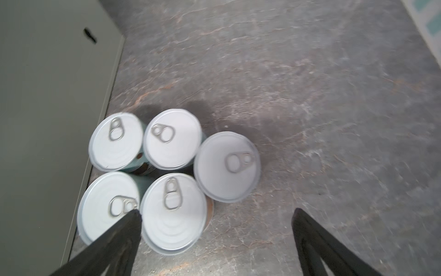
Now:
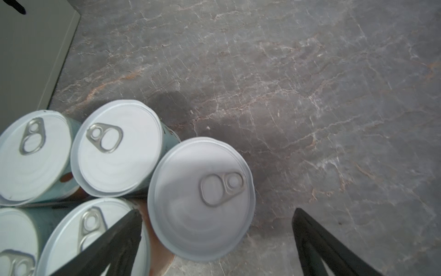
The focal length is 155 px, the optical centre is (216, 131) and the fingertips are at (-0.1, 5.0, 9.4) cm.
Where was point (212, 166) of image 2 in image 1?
[233, 149]
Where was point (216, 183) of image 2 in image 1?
[236, 159]
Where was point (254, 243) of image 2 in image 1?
[259, 206]
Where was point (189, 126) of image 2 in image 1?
[212, 125]
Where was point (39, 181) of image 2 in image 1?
[124, 157]
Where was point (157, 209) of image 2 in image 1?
[200, 175]
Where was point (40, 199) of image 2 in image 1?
[126, 168]
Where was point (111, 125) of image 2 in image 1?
[166, 125]
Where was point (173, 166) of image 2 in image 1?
[208, 150]
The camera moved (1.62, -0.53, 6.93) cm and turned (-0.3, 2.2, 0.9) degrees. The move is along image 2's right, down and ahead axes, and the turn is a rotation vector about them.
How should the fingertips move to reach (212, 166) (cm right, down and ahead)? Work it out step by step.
Same point in image 1: (233, 149)
Lens distortion: small
With the camera's turn undone = (233, 149) rotated by (0.3, -2.2, -0.9) degrees = (227, 148)
Shift in y = 148 - 166 = -18 px
Pixels from centre = 148 - 131 = 17 px
Depth = (focal length × move down - pixels from centre × move ahead) / shift = (155 × (-0.53) - 17 × 6.93) / (-18) = (-82.15 - 117.81) / (-18) = -199.96 / (-18) = 11.1 cm
Right of the camera ≈ -0.3 cm
Down from the camera ≈ 2.3 cm
Offset = (right, down, depth) - fingertips = (-0.3, 2.3, 11.1) - (-0.1, 5.0, 9.4) = (-0.2, -2.7, 1.7) cm
Between the fingers? no
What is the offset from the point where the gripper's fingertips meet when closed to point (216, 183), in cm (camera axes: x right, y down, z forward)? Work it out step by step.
Same point in image 1: (236, 159)
Lens distortion: small
With the camera's turn undone = (236, 159) rotated by (0.3, -2.2, -0.9) degrees = (230, 158)
Shift in y = 158 - 183 = -25 px
Pixels from centre = 158 - 131 = 27 px
Depth = (focal length × move down - pixels from centre × move ahead) / shift = (155 × (-0.53) - 27 × 6.93) / (-25) = (-82.15 - 187.11) / (-25) = -269.26 / (-25) = 10.8 cm
Right of the camera ≈ 0.0 cm
Down from the camera ≈ 3.4 cm
Offset = (right, down, depth) - fingertips = (0.0, 3.4, 10.8) - (-0.1, 5.0, 9.4) = (0.1, -1.6, 1.4) cm
Between the fingers? no
